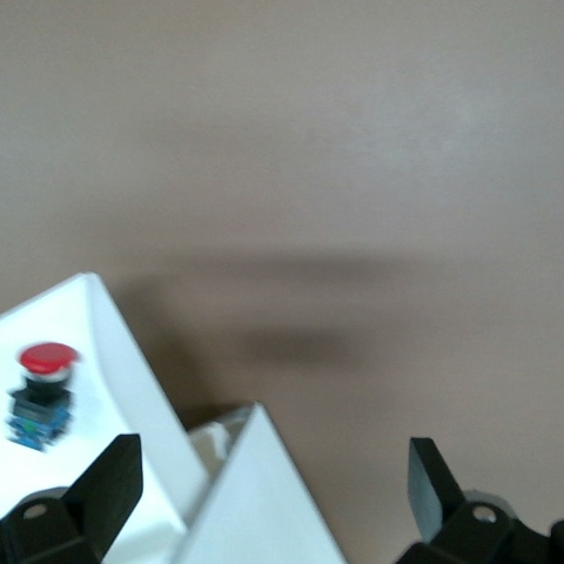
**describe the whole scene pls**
A red mushroom-style push button with a dark and blue base sits on a white surface at the left, beside another white angled panel. The rest of the view is a plain brownish-beige surface with soft shadows. Two black gripper fingers poke in at the bottom left and bottom right.

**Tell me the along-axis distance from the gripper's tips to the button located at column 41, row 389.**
18.7 cm

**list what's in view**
Red push button with a dark and blue base, white box-like object with angled panels, beige-brown surface, two black gripper fingers.

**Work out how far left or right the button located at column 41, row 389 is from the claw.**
left: 19.7 cm

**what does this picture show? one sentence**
A wrist camera view of a red push button on a white box-like object over a plain beige-brown surface, with black gripper fingers at the bottom corners.

